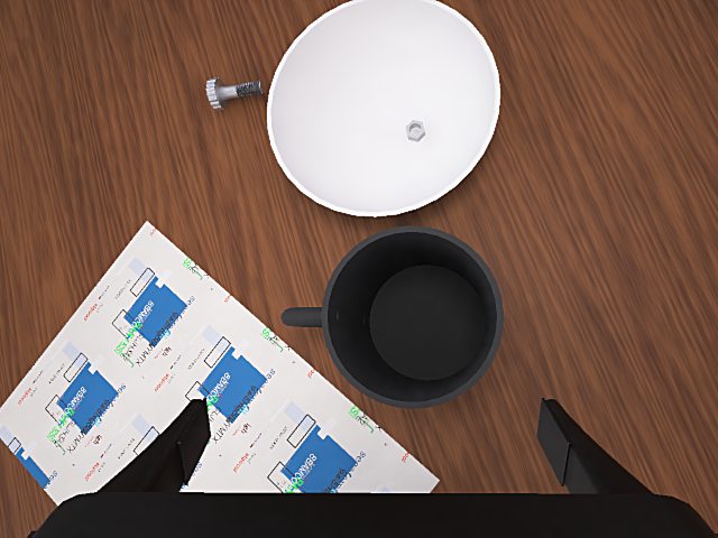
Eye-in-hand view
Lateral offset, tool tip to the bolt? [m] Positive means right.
-0.11

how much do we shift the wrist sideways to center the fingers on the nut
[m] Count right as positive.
0.03

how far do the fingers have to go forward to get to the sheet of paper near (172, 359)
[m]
0.22

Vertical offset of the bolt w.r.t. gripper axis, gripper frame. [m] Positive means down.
-0.09

